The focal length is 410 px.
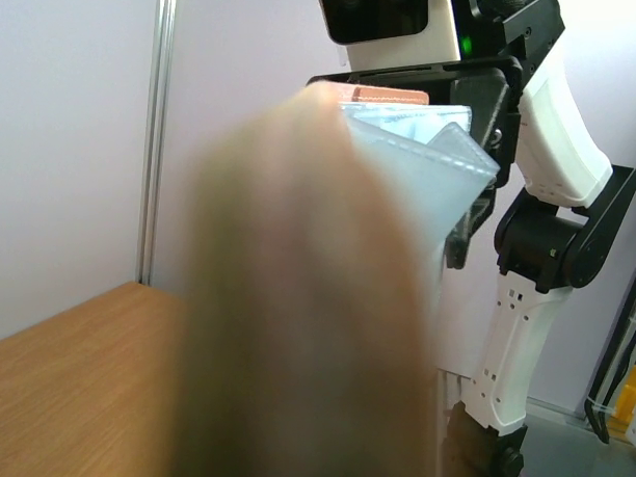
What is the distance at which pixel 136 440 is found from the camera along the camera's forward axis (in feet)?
1.79

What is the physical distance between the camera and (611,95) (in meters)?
0.66

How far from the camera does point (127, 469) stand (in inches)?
19.87

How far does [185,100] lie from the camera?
2.875 ft

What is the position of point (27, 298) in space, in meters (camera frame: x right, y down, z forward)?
(-0.521, 0.108, 0.714)

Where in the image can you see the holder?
[426, 174]

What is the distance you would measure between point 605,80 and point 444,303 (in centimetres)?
46.9

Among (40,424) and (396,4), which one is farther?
(40,424)

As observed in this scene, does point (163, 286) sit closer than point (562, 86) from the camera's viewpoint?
No

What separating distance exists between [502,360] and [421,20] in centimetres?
41.4

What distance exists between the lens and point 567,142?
34.6 centimetres

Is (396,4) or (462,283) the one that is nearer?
(396,4)

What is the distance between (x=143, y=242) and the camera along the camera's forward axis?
3.186ft

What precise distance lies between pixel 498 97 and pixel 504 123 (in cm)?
2.7

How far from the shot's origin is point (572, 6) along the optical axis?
0.64m

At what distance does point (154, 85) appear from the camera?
0.86m

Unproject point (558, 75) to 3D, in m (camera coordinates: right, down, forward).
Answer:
(0.183, -0.124, 0.309)

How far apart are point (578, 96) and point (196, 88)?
72.1 centimetres
